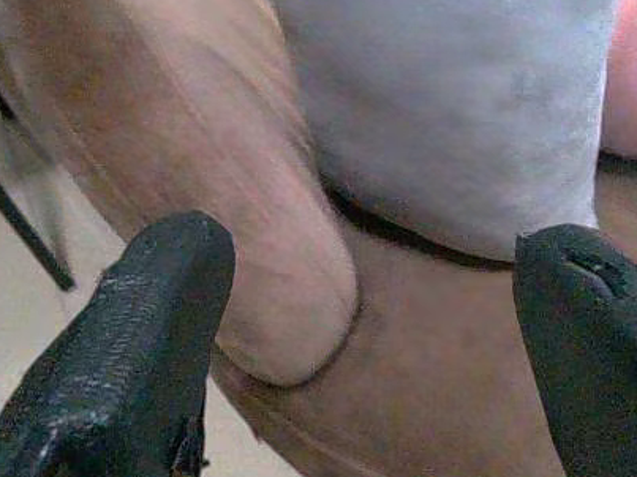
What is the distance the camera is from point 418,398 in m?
0.50

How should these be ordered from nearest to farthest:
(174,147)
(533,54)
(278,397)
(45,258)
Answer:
(533,54), (174,147), (278,397), (45,258)

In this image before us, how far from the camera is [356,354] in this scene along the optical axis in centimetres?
53.3

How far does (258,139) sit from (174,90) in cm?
6.8

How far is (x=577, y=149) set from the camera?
1.339ft

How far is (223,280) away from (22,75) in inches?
16.30

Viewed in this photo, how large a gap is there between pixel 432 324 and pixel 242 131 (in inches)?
8.57

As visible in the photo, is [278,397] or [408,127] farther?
[278,397]

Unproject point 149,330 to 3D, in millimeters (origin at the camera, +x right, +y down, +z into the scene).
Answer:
(-18, 10, 68)

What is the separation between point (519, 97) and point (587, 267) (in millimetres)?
297

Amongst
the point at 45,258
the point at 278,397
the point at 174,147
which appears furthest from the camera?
the point at 45,258

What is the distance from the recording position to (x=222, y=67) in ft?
1.58

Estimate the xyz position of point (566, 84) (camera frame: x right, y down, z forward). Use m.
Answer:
(0.139, -0.086, 0.355)

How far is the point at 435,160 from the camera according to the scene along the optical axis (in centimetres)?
42.0

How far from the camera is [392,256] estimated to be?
1.864ft

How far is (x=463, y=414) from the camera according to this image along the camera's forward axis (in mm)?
489

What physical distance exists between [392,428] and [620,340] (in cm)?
45.1

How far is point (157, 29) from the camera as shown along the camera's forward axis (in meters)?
0.45

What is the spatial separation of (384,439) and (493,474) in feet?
0.27

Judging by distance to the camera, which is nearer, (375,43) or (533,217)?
(375,43)

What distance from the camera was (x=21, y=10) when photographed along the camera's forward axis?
1.476ft

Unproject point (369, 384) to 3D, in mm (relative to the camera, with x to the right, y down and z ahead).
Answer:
(40, 115, 520)
